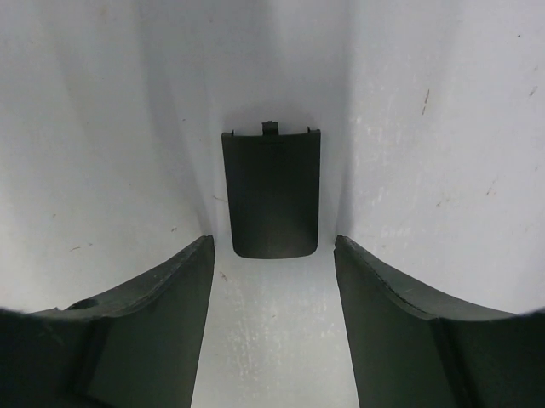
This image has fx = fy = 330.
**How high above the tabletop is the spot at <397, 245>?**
About 0.0 centimeters

